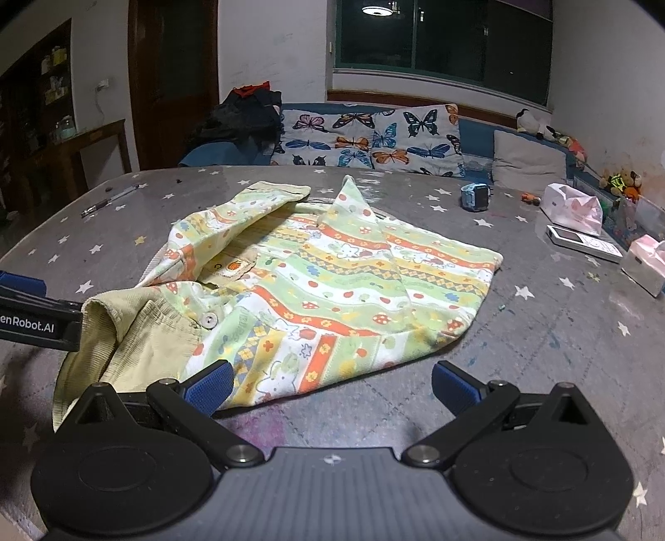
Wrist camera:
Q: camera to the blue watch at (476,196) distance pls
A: 43.4 centimetres
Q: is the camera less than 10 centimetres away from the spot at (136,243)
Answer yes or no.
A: no
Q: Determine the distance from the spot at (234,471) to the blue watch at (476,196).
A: 49.0 centimetres
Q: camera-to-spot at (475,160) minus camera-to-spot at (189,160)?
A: 45.5 centimetres
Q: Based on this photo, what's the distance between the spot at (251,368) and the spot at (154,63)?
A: 278.5 centimetres
